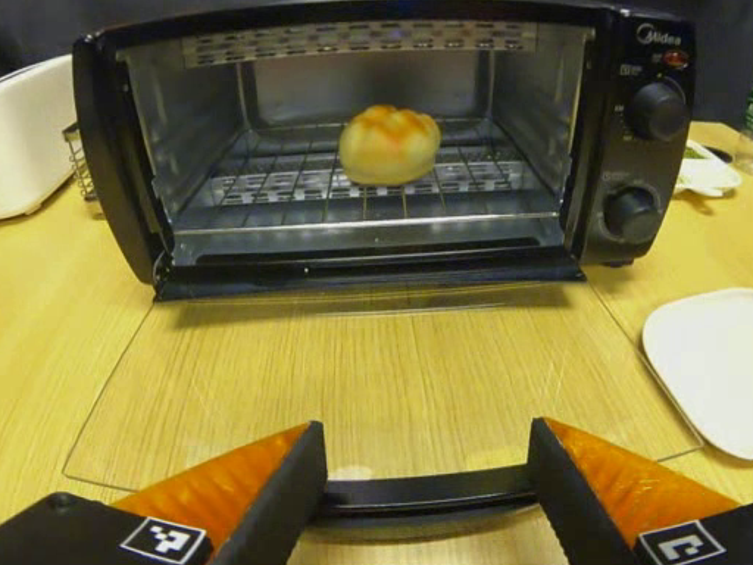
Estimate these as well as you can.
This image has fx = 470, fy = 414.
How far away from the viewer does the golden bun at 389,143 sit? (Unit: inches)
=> About 11.3 inches.
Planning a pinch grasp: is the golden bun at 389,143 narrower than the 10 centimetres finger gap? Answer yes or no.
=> Yes.
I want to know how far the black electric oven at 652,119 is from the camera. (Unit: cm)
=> About 21.6 centimetres.
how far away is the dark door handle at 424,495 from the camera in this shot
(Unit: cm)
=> About 14.2 centimetres.
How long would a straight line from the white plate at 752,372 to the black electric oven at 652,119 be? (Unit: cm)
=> About 17.1 centimetres.
